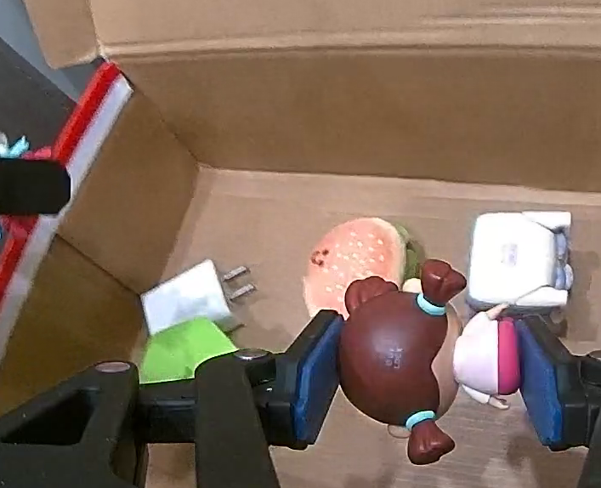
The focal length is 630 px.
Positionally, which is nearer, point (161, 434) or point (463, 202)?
point (161, 434)

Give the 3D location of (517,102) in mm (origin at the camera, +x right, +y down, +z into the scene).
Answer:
(86, -57, 237)

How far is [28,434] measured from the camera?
80 mm

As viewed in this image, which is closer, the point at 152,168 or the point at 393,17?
the point at 393,17

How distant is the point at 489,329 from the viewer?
0.12 meters

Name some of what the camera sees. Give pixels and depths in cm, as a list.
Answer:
- toy burger (356, 254): 28.2 cm
- brown-haired doll figurine (402, 362): 11.9 cm
- white charger block (186, 297): 32.2 cm
- open cardboard box (411, 122): 27.3 cm

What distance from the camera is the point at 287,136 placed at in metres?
0.32

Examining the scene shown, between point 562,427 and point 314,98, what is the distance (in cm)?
21.5

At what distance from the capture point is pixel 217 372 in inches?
3.77

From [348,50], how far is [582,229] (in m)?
0.14

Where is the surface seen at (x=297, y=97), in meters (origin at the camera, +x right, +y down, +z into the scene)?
(-0.002, -0.066, 0.283)

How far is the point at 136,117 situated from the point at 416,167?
0.501 feet

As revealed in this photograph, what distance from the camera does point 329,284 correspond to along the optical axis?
0.926 feet

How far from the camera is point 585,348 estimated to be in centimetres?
25.1

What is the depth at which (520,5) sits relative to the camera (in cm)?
20.1

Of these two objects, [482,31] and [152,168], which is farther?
[152,168]

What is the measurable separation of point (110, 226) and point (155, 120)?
6.5cm

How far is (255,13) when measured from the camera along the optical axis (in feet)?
0.83
